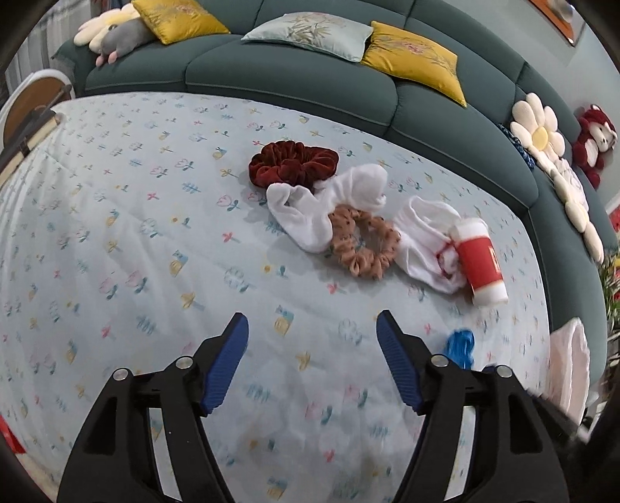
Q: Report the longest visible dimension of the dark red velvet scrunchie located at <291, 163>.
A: I'd say 85 millimetres.
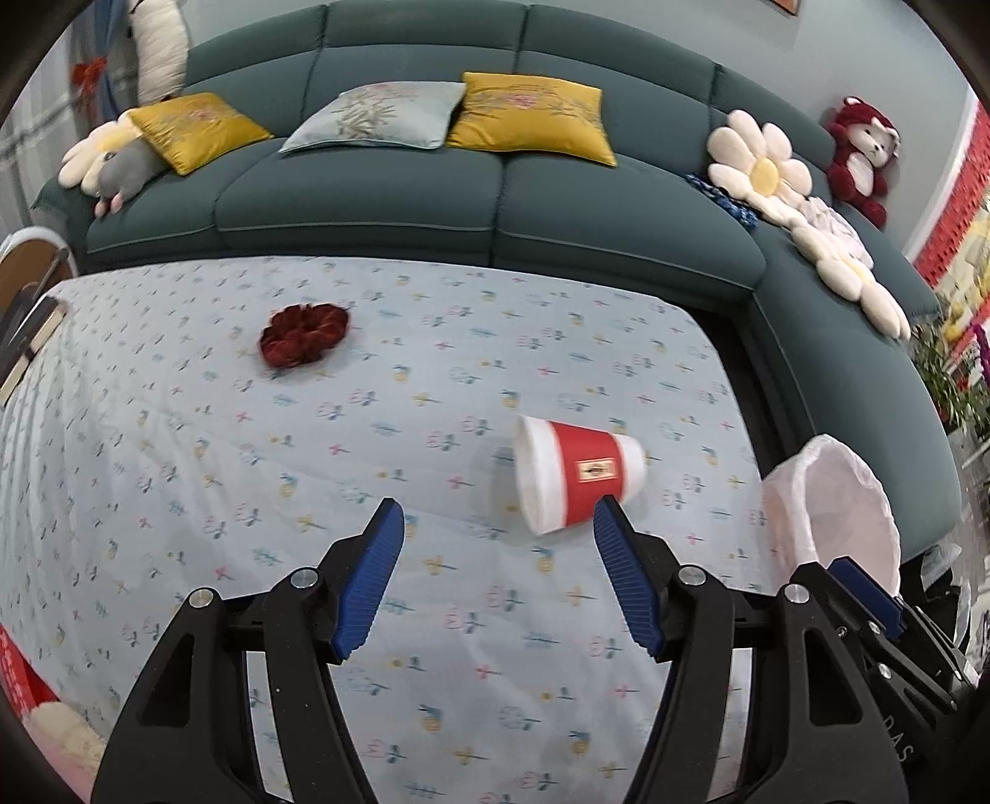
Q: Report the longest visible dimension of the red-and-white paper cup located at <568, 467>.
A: I'd say 96 millimetres.
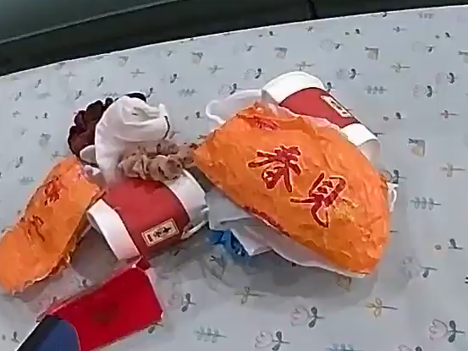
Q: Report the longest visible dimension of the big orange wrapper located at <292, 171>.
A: I'd say 140 millimetres.
